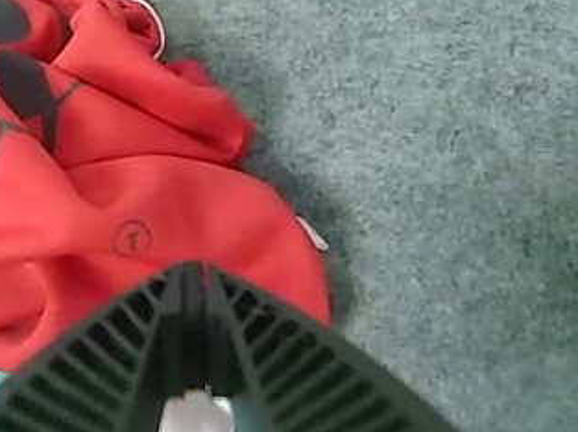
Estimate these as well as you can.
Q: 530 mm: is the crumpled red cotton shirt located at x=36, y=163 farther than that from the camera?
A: No.
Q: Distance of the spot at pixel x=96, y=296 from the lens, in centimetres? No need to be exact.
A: 24 cm.
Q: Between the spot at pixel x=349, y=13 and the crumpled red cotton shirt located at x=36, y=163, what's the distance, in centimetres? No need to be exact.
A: 16 cm.
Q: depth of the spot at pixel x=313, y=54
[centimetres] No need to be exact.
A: 33 cm.
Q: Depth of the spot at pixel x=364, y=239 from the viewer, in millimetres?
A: 304 mm.
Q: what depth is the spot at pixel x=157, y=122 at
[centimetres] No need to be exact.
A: 27 cm.
